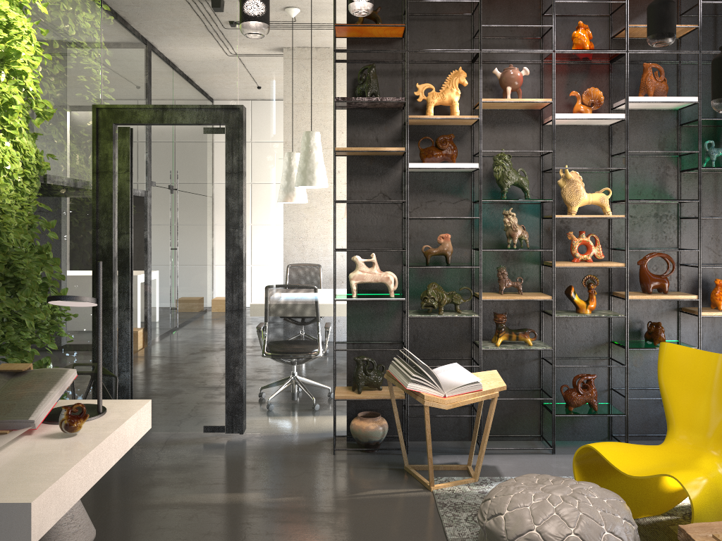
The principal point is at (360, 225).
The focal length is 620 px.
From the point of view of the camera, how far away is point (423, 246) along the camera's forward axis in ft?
14.7

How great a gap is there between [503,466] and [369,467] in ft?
2.84

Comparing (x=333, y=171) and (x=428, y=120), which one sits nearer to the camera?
(x=428, y=120)

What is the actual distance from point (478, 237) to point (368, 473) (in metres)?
1.77

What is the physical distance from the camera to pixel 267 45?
14.9ft

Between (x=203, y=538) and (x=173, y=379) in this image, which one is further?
(x=173, y=379)

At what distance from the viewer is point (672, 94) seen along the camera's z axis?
14.8ft

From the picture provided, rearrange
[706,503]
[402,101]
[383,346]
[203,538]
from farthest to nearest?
[383,346], [402,101], [203,538], [706,503]

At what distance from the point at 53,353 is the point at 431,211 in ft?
9.62

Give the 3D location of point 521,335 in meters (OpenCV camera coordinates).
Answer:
(1.11, 0.76, 4.30)

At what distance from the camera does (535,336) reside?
14.2ft

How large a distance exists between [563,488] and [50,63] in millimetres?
4304

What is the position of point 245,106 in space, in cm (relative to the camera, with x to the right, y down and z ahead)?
(-84, -87, 454)

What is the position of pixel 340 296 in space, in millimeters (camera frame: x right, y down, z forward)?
(-139, 496, 4317)

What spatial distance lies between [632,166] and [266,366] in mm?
3019

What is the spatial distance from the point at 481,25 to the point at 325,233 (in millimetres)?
1811

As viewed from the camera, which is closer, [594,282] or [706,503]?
[706,503]

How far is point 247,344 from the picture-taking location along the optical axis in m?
4.54

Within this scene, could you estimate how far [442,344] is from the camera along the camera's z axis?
449 centimetres

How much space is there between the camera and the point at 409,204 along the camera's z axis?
449 centimetres

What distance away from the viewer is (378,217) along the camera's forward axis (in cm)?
449

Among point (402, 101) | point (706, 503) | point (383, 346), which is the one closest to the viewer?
point (706, 503)

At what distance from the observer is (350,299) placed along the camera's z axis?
4216 mm
